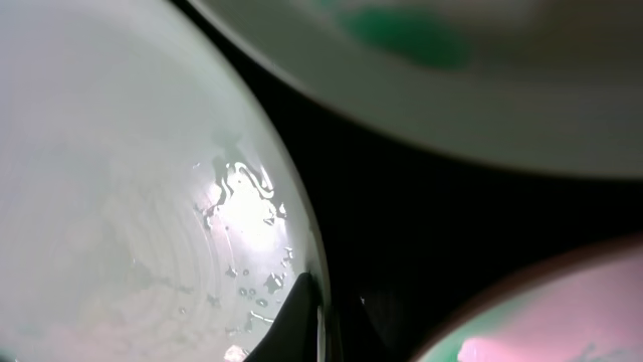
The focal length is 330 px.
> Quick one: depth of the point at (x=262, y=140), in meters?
About 0.088 m.
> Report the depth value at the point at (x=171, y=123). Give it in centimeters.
9.2 cm, roughly.
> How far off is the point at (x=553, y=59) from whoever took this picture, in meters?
The depth is 0.069 m.
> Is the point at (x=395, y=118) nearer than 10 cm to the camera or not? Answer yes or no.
yes
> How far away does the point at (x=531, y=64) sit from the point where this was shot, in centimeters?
The point at (x=531, y=64) sits about 7.0 cm away.
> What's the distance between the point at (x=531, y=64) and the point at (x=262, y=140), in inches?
Close to 2.6 in.
